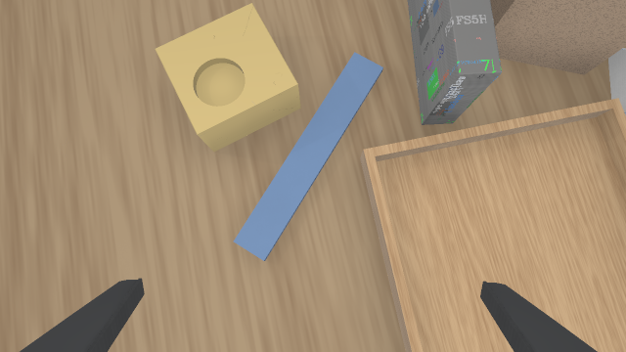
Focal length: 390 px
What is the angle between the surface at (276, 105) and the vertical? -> about 0 degrees
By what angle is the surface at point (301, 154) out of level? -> about 0 degrees
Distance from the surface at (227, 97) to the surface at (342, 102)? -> about 3 in
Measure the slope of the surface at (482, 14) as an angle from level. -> about 0 degrees
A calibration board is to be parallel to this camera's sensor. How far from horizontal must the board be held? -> about 12 degrees
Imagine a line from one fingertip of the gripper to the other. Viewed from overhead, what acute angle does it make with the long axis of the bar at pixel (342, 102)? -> about 59 degrees
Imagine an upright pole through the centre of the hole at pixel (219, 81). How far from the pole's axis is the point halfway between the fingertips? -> about 5 in
